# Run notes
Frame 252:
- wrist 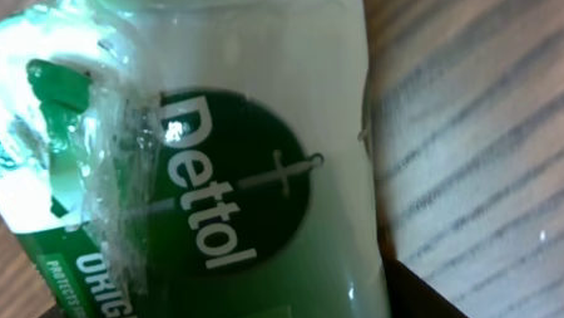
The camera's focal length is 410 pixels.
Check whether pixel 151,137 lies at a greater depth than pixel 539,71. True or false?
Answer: False
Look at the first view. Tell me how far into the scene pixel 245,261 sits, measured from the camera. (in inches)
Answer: 2.4 inches
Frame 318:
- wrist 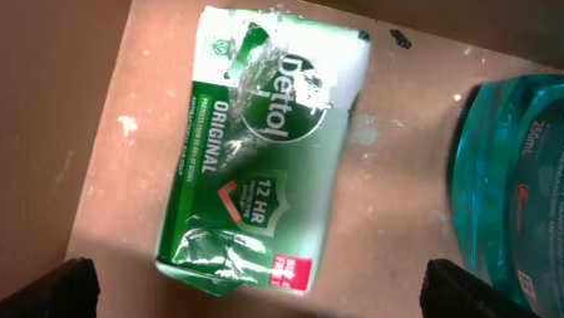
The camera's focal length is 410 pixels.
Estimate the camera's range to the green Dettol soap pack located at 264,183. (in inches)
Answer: 5.8 inches
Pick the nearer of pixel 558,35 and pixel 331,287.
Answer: Pixel 558,35
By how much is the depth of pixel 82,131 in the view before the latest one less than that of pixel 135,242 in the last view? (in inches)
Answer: 4.2 inches
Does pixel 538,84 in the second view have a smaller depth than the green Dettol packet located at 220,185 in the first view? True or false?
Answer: False
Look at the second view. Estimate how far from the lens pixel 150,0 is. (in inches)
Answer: 6.0 inches
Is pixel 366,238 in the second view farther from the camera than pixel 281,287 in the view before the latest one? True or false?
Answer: True
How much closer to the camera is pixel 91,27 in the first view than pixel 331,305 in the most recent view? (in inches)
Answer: 4.3 inches
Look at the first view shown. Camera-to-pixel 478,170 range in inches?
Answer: 3.4 inches
